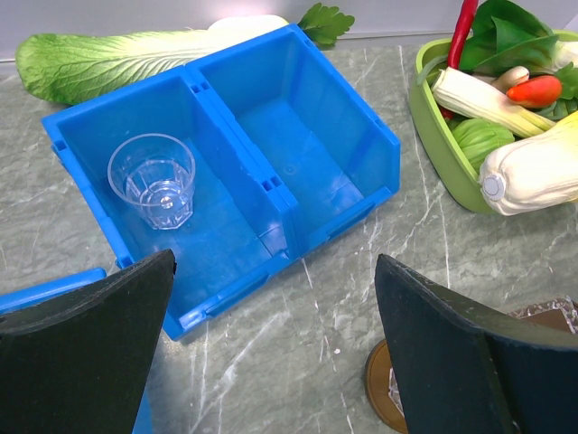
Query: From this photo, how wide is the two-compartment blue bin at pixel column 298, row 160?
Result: Around 302 mm, I'd say.
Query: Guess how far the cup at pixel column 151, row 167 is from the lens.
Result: Depth: 401 mm.
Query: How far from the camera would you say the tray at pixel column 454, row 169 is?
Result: Close to 460 mm.
